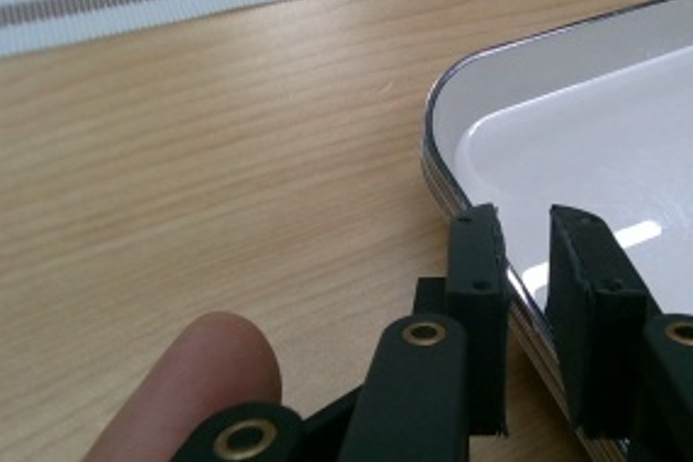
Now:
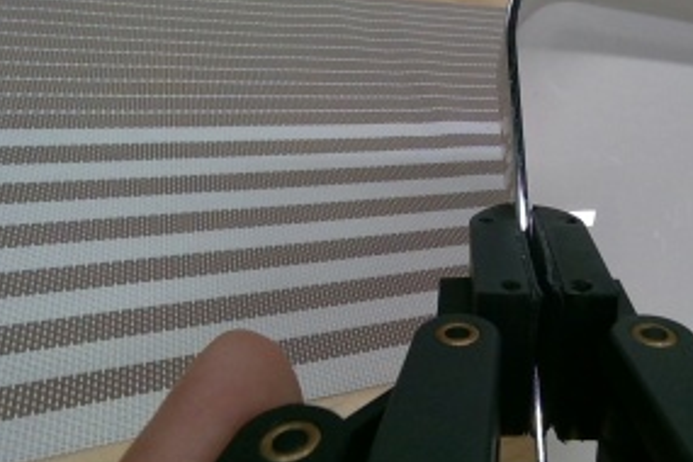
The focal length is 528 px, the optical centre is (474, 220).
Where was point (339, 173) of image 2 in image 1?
out of view
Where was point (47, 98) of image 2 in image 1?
out of view
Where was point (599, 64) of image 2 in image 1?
out of view
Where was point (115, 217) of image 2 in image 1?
out of view
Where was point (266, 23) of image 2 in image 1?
out of view
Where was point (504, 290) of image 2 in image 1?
on the gripper
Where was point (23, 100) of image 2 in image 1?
out of view
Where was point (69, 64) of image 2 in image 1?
out of view
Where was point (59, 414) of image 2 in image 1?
out of view
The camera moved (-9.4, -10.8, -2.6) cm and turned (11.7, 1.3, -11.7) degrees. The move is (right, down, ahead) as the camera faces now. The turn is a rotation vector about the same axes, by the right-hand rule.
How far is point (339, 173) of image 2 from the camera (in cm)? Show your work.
In image 1: out of view, so can't triangulate
Estimated depth ≈ 26.3 cm
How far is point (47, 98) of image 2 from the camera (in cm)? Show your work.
In image 1: out of view, so can't triangulate
Estimated depth ≈ 24.4 cm
